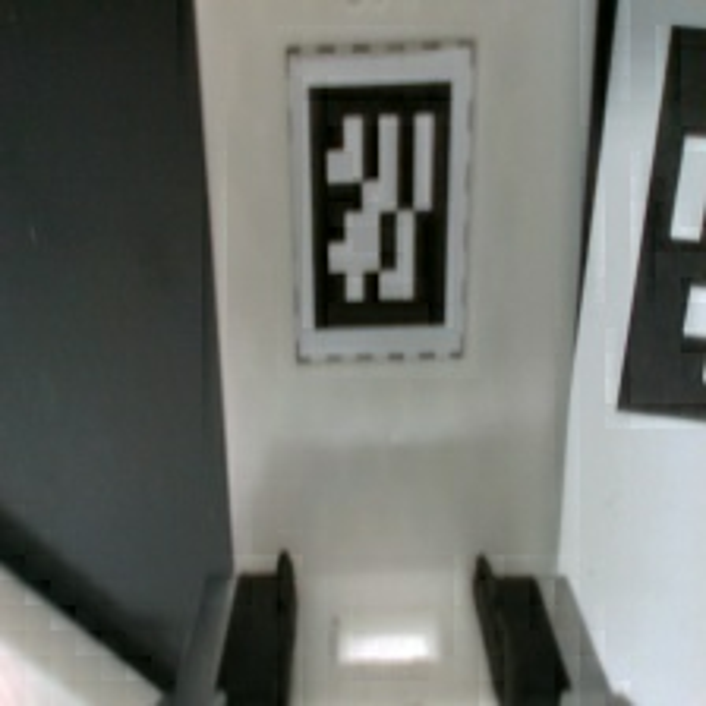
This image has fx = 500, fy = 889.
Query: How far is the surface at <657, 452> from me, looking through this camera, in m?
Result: 0.119 m.
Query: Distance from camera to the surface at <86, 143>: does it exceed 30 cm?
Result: No.
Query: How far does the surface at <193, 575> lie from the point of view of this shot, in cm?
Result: 14.3 cm.
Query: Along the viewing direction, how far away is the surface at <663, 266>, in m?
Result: 0.110 m.
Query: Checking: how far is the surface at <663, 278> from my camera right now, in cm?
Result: 11.1 cm.
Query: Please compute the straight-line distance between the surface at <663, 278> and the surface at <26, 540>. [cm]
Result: 17.3 cm.
